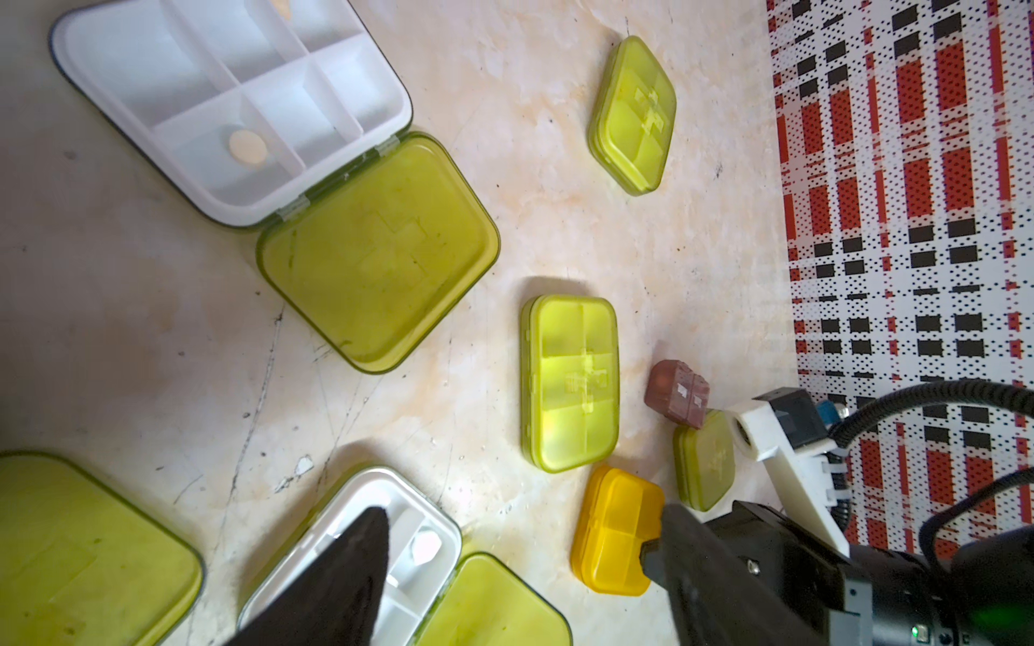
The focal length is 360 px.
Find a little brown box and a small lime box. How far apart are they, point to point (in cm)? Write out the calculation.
Little brown box: at (677, 394), depth: about 28.2 cm
Small lime box: at (704, 462), depth: about 31.0 cm
Difference in the image plane: about 6.9 cm
Depth difference = 31.0 - 28.2 = 2.8 cm
Straight-line distance = sqrt(difference in the image plane^2 + depth difference^2) = sqrt(6.9^2 + 2.8^2) = 7.4 cm
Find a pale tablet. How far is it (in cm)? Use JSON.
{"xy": [248, 148], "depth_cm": 12.9}
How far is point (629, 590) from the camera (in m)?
0.242
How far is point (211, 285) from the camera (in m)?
0.132
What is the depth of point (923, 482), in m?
0.499
